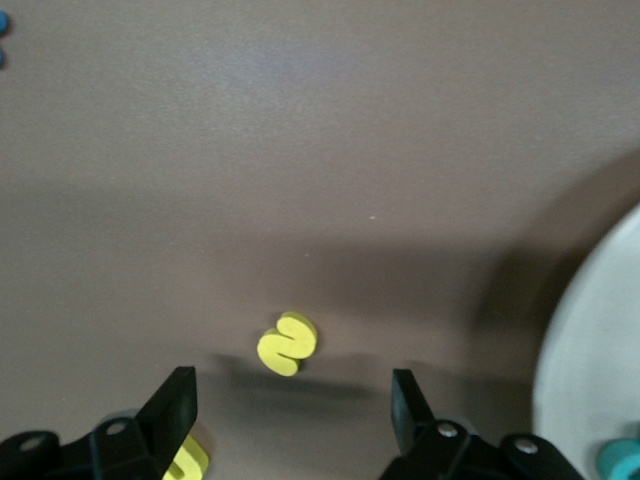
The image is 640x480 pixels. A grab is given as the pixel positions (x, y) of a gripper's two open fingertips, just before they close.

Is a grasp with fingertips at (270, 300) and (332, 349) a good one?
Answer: Yes

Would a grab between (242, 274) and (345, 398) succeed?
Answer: Yes

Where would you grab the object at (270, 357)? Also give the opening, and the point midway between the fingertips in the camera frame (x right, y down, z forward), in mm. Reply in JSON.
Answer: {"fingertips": [[248, 310], [327, 370]], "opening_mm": 42, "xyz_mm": [-14, 42, 164]}

